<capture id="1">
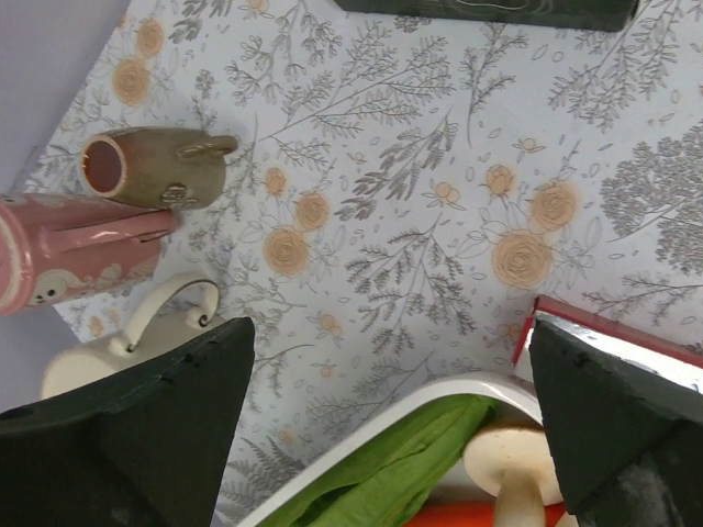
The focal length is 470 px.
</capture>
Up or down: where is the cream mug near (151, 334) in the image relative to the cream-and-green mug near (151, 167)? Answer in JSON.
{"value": "down"}
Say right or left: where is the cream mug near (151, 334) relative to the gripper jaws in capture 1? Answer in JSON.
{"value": "left"}
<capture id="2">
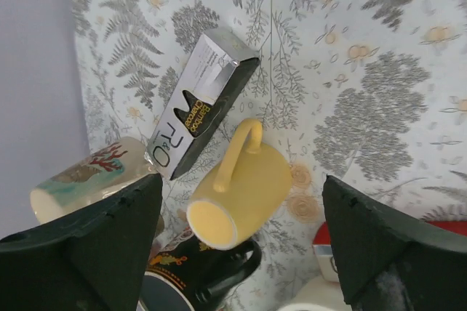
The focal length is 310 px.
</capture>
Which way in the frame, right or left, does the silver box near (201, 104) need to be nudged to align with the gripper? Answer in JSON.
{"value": "right"}
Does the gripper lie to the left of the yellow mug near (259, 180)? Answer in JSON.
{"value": true}
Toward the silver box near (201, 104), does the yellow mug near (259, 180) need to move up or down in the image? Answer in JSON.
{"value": "up"}
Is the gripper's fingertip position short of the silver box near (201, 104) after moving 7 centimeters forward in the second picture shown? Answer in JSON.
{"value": true}
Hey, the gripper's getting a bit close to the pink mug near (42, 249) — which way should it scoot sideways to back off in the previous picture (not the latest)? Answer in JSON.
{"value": "right"}
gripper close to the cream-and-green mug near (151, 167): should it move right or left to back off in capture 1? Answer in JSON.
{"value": "right"}
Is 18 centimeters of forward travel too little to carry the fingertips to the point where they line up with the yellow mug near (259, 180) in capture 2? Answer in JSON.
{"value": false}
